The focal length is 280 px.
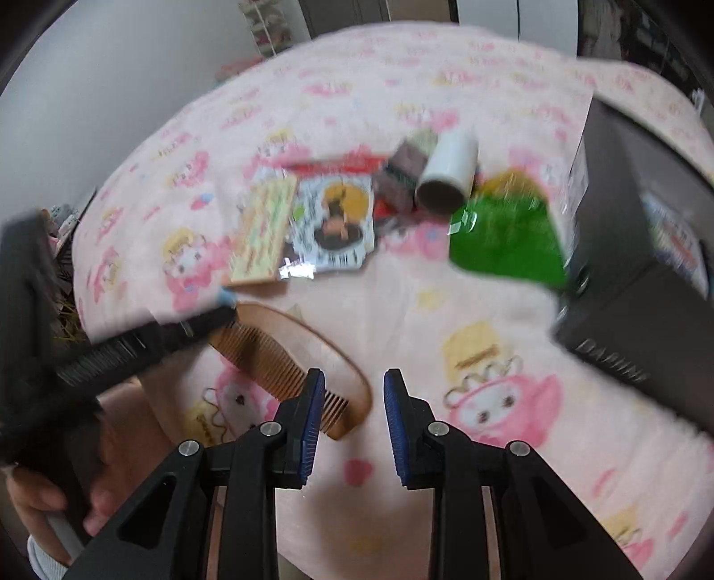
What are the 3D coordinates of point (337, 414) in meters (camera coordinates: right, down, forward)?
(-0.009, 0.063, 0.150)

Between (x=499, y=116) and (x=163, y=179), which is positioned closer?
(x=499, y=116)

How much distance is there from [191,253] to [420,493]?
272 mm

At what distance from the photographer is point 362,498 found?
0.415 feet

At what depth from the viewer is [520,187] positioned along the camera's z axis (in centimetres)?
16.6

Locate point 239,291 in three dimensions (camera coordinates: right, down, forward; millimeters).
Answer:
(-89, -10, 202)

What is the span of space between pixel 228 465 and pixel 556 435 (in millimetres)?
171

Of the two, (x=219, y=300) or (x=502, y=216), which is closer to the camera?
(x=502, y=216)

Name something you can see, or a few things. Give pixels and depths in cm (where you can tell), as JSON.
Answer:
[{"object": "card packet", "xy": [260, 236], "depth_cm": 20.8}, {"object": "dark box", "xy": [634, 285]}]

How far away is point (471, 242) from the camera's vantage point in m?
0.174

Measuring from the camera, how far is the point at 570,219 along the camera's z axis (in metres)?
0.183

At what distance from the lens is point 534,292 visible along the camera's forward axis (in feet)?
0.541

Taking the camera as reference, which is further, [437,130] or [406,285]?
[437,130]

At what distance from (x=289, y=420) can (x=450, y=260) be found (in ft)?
0.501

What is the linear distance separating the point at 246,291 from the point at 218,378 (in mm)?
69

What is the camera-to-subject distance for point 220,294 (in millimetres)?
203

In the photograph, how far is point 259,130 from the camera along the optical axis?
0.338 meters

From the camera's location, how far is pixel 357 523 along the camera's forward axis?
4.67 inches
